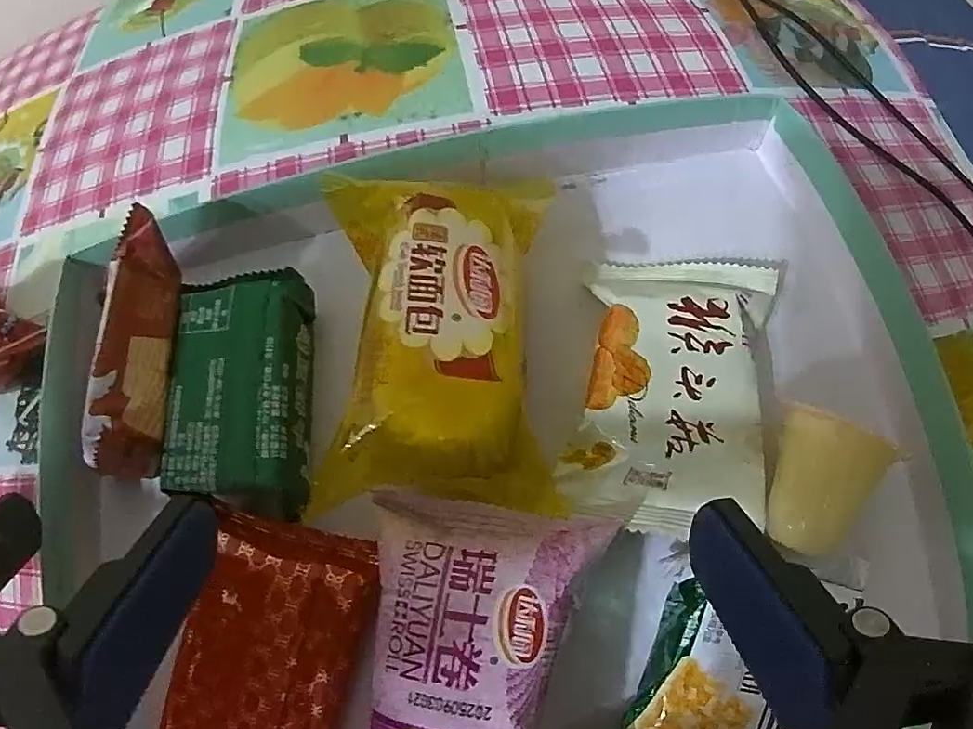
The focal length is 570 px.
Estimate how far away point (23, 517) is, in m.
0.119
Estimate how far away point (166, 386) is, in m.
0.158
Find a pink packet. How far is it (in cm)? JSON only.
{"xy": [476, 580], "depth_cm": 12.2}
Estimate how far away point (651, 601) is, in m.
0.144
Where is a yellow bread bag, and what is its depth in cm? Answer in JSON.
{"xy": [435, 413], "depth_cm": 13.0}
